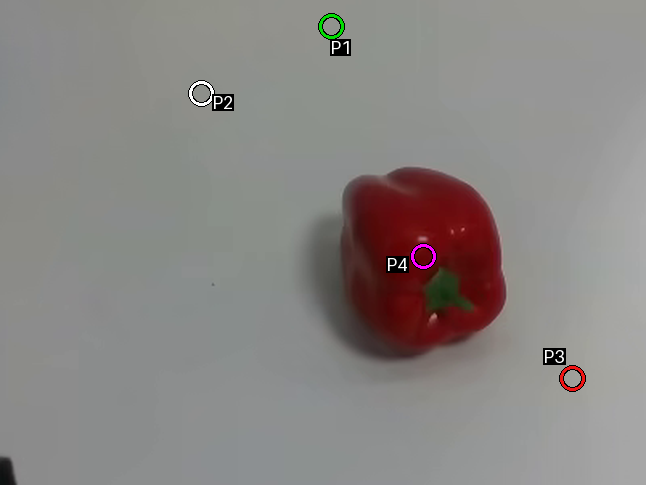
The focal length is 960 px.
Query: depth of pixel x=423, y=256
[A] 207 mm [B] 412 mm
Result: [B]
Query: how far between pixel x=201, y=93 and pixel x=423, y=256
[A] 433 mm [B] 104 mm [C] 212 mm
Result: [C]
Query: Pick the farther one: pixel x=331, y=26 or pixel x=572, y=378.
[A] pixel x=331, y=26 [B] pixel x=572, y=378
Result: [A]
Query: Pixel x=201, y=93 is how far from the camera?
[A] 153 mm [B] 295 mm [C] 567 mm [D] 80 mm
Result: [C]
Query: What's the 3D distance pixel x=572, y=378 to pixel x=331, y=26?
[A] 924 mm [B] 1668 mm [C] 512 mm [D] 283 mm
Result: [D]
